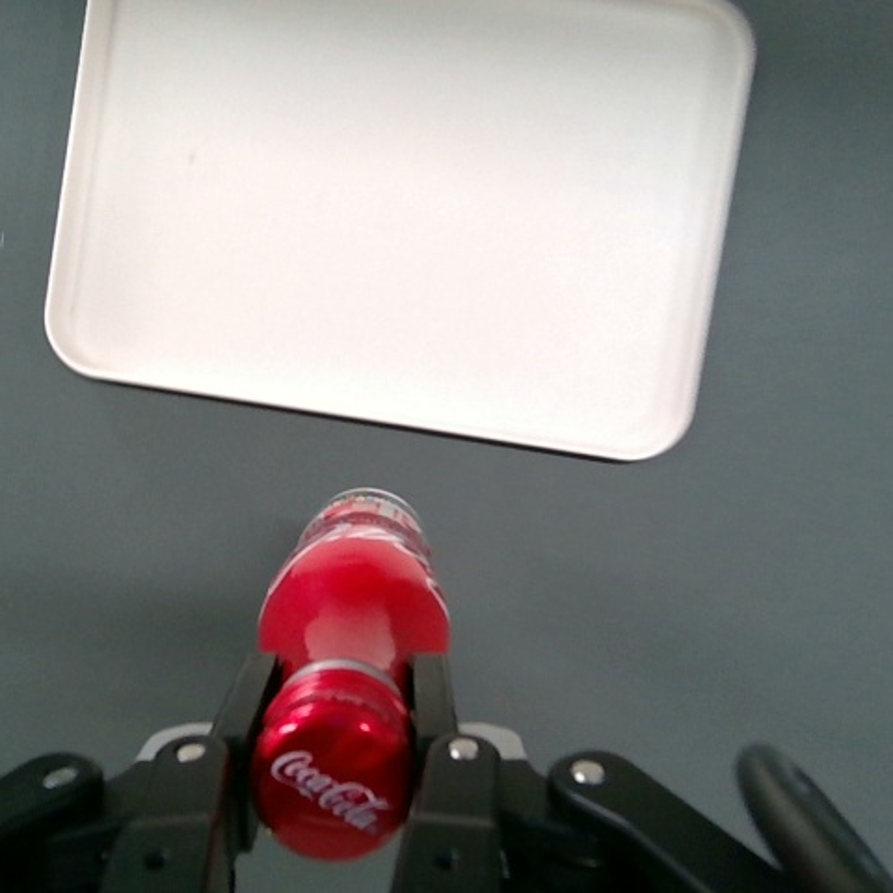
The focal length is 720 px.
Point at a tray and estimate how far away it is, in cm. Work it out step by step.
Position in the image: (432, 214)
Edge pixels: (70, 145), (720, 238)
Apparent span = sqrt((720 - 70)^2 + (238 - 145)^2) = 657 px
Physical span: about 38.2 cm
Distance from the camera = focal length * physical span / apparent span = 720 * 38.2 / 657 = 41.9 cm
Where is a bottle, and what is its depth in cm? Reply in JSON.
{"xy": [354, 603], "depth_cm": 16.6}
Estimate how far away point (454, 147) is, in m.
0.41
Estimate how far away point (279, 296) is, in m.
0.42
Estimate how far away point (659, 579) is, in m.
0.42
